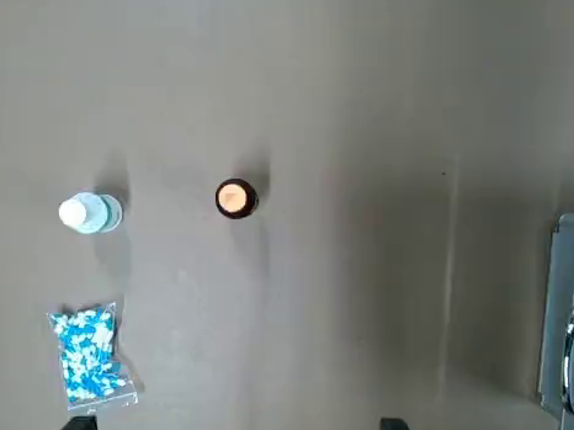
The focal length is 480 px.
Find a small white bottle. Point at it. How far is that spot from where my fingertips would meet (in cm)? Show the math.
Where the fingertips would meet: pixel (241, 425), depth ~ 15.6 cm
Small white bottle: pixel (90, 213), depth ~ 51.8 cm
Forward = object depth - fingertip depth = 51.8 - 15.6 = 36.2 cm
Right of the fingertips ~ -18.3 cm
Down from the fingertips ~ -11.2 cm
Total distance = sqrt(forward**2 + right**2 + down**2) = sqrt(36.2**2 + (-18.3)**2 + (-11.2)**2) = 42.1 cm
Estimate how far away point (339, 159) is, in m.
0.585
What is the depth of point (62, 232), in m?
0.601
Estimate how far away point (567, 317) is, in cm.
54.3
